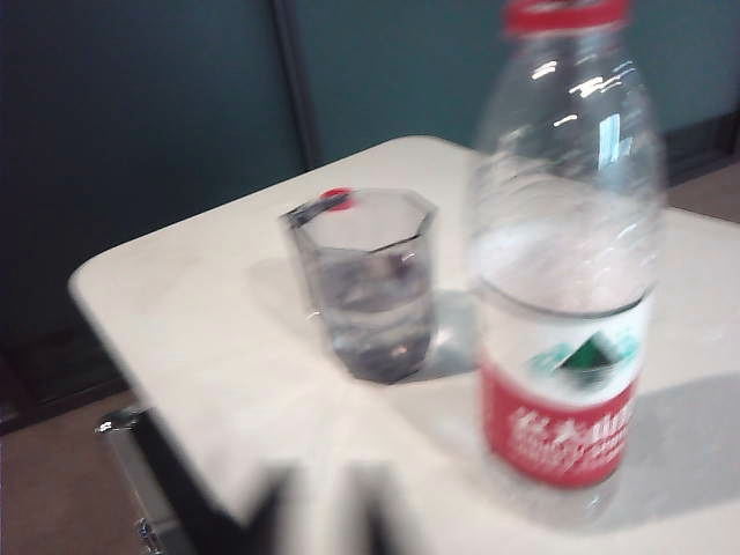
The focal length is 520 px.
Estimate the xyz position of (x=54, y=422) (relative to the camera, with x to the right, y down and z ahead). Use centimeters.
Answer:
(-88.9, 40.5, 145.9)

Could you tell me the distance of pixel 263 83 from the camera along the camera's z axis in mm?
1354

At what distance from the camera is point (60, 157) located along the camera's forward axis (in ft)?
3.948

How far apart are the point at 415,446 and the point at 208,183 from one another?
49.03 inches

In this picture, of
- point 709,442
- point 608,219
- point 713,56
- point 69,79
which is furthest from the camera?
point 713,56

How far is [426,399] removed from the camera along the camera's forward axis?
1.044 feet

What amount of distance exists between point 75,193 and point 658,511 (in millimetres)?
1347

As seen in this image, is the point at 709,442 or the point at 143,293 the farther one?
the point at 143,293

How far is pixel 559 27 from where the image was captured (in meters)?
0.142

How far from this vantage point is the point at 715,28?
2.124 metres

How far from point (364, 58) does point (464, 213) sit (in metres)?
1.099

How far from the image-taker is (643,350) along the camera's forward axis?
331 mm

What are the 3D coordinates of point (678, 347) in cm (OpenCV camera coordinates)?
(18.8, 4.5, 32.9)

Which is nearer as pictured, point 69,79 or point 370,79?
point 69,79

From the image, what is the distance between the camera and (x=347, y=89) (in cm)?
148.1

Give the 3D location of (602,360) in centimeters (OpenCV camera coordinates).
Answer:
(7.6, 2.8, 17.8)

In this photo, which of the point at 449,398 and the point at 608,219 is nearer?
the point at 608,219

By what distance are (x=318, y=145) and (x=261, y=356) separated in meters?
1.222

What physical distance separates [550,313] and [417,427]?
0.504 ft

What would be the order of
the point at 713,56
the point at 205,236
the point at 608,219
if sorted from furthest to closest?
the point at 713,56 → the point at 205,236 → the point at 608,219

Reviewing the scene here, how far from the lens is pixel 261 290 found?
443 mm

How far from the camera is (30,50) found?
3.566 ft

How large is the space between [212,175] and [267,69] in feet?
1.003
